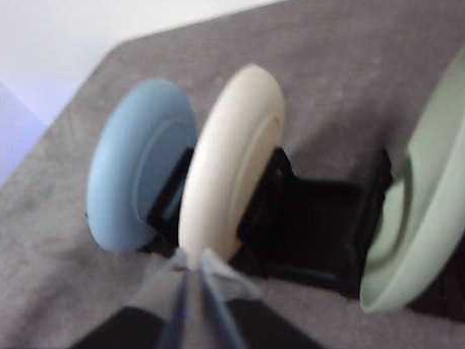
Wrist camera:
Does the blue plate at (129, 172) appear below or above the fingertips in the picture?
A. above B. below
A. above
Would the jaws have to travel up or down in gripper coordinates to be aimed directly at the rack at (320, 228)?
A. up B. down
B. down
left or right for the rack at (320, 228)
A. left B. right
B. right
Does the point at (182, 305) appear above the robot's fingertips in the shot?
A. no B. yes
A. no
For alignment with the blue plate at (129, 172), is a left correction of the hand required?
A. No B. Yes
B. Yes
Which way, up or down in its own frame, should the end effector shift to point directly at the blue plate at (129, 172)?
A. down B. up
A. down
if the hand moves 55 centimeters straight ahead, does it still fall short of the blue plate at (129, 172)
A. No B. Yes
A. No
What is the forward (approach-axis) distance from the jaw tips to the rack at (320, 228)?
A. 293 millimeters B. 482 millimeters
A. 293 millimeters
